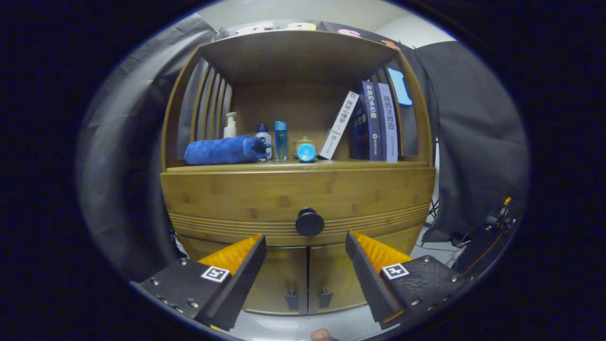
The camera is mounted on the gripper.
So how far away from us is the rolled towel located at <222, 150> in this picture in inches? 10.5in
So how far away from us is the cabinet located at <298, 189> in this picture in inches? 8.8in
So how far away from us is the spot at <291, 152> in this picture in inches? 22.1in
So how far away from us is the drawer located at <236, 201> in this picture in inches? 8.6in
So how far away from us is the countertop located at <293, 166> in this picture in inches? 8.9in
